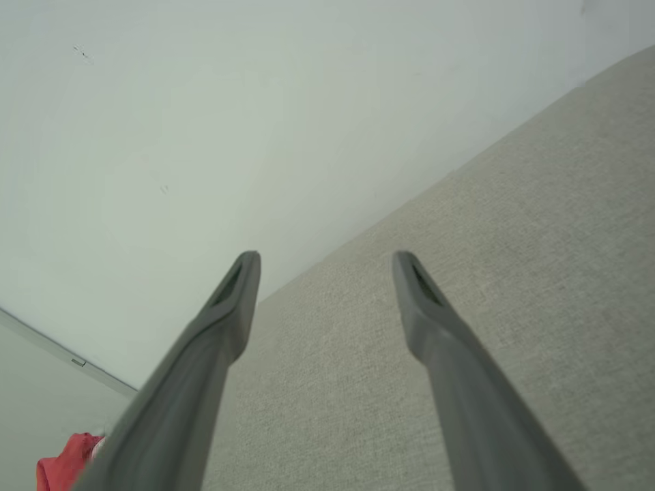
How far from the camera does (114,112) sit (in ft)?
1.957

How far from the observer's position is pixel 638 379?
0.161 metres

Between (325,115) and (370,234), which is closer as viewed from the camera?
(370,234)

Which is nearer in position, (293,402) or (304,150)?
(293,402)

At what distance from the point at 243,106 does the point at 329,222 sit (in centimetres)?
27.1

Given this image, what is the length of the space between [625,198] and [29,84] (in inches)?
34.66

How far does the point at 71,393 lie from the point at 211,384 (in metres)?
1.144

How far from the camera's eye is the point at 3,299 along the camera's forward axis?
0.856 metres

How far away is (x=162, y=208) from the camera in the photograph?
68.9 centimetres

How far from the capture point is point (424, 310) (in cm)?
8.2

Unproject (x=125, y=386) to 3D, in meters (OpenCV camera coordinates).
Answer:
(-0.631, 0.440, 1.009)

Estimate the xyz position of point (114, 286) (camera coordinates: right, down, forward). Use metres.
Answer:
(-0.531, 0.103, 0.806)

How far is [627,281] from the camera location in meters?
0.195

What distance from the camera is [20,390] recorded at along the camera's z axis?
0.809 meters

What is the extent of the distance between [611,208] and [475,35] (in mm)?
405

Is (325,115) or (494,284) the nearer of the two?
(494,284)

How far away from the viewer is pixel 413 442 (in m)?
0.213

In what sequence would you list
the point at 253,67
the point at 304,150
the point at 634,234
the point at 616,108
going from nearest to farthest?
1. the point at 634,234
2. the point at 616,108
3. the point at 253,67
4. the point at 304,150

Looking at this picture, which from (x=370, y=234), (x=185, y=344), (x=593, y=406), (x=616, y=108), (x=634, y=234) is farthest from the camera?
(x=370, y=234)

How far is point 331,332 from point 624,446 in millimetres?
241

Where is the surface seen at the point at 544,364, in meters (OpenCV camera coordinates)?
(0.127, 0.070, 0.193)

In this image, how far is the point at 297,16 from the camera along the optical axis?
1.667 ft

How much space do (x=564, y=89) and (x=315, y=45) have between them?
0.415 meters
